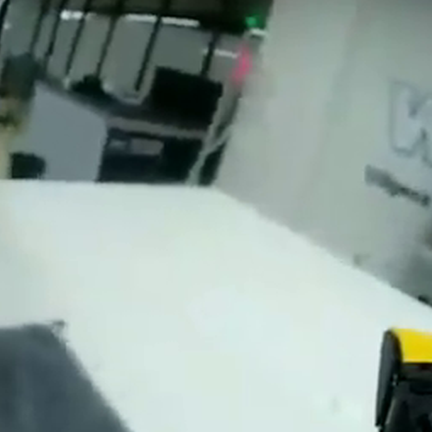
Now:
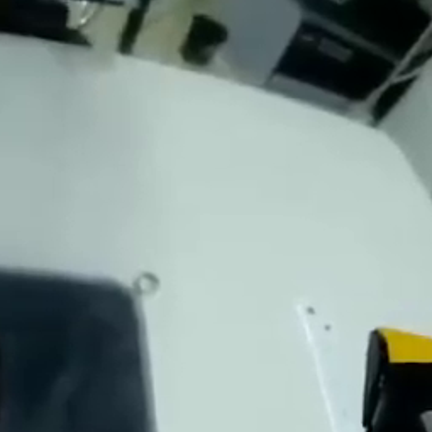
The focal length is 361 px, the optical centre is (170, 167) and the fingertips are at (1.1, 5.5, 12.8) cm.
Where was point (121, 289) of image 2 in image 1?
[45, 330]
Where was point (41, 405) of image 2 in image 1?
[14, 426]
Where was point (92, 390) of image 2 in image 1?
[58, 405]
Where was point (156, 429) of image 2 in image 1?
out of view
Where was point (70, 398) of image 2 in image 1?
[38, 417]
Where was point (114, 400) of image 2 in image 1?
[86, 410]
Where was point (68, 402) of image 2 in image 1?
[38, 420]
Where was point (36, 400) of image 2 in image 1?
[8, 424]
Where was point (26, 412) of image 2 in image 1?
out of view
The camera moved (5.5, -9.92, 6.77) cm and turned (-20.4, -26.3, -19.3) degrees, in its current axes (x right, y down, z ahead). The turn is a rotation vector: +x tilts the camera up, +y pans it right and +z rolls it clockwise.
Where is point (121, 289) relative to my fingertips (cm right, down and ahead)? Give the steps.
Same point in image 1: (45, 330)
Lens distortion: noticeable, but triangulation still works here
Corrected for the turn = (45, 330) rotated by (20.4, 26.3, 19.3) degrees = (197, 170)
Parallax in y = 170 - 289 = -119 px
Pixels from centre = 170 - 167 = 3 px
Depth = (focal length * move down - pixels from centre * move ahead) / parallax = (361 * (-9.92) - 3 * 6.77) / (-119) = (-3581.12 - 20.31) / (-119) = -3601.43 / (-119) = 30.3 cm
Right of the camera ≈ -4.4 cm
Down from the camera ≈ 10.8 cm
From the fingertips = (right, down, depth) - fingertips = (-4.4, 10.8, 30.3) - (1.1, 5.5, 12.8) = (-5.5, 5.3, 17.5) cm
Between the fingers? no
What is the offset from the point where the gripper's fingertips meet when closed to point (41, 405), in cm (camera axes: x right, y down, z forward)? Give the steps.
Same point in image 1: (14, 426)
Lens distortion: too large to triangulate
Depth by eye ≈ 22.0 cm
Right of the camera ≈ -10.0 cm
Down from the camera ≈ 18.3 cm
From the fingertips = (right, down, depth) - fingertips = (-10.0, 18.3, 22.0) - (1.1, 5.5, 12.8) = (-11.1, 12.8, 9.2) cm
Between the fingers? no
